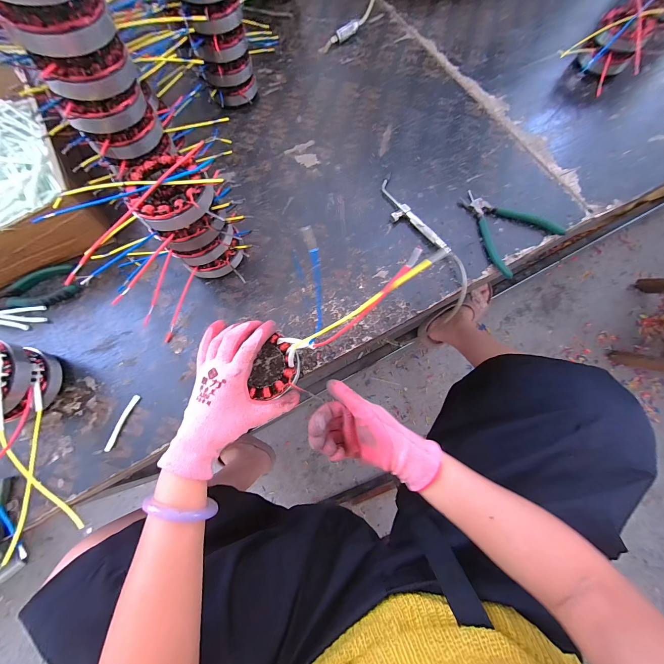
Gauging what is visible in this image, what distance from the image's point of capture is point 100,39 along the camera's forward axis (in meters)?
0.267

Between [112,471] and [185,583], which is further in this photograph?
[112,471]

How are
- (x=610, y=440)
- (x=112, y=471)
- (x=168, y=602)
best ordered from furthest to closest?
(x=610, y=440), (x=112, y=471), (x=168, y=602)

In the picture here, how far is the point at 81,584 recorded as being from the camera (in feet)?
0.916

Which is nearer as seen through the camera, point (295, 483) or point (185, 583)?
point (185, 583)

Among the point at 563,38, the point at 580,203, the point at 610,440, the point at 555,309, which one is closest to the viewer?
the point at 610,440

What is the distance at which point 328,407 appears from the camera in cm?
34.9

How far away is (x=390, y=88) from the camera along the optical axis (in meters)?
0.532

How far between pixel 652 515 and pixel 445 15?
1.331 metres

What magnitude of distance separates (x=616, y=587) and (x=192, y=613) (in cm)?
38.0

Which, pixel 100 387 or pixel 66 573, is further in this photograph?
pixel 100 387

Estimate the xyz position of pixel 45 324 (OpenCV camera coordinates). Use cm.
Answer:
(-38.5, -1.1, 38.1)

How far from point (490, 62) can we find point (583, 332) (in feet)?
2.744

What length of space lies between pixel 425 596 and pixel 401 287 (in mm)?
369

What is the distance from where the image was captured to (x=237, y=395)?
30.4 centimetres

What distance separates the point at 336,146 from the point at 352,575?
0.658m

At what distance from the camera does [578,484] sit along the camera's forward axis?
1.213ft

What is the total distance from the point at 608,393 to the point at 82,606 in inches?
27.29

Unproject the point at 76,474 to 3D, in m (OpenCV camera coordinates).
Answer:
(-0.295, 0.165, 0.327)

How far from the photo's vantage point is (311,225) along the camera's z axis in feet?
1.431

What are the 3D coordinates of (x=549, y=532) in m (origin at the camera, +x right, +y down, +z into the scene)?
(0.220, 0.203, 0.286)

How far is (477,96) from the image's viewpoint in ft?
1.710

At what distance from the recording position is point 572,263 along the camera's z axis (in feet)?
3.304
